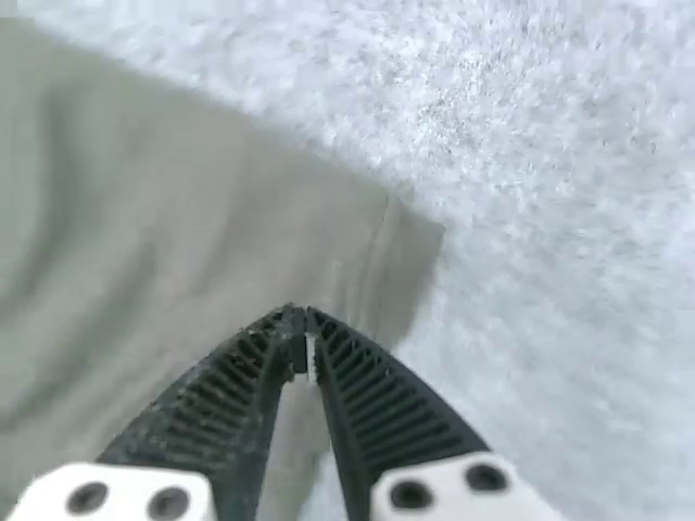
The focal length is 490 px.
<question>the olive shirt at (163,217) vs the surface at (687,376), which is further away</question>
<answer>surface at (687,376)</answer>
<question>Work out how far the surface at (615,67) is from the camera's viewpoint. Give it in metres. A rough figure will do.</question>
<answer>0.19</answer>
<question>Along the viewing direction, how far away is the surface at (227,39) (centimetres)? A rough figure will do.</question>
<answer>17</answer>
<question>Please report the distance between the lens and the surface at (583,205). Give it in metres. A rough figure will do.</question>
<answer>0.19</answer>
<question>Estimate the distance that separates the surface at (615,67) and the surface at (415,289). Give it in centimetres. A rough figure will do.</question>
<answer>12</answer>
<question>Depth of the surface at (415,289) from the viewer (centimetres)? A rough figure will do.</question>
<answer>19</answer>
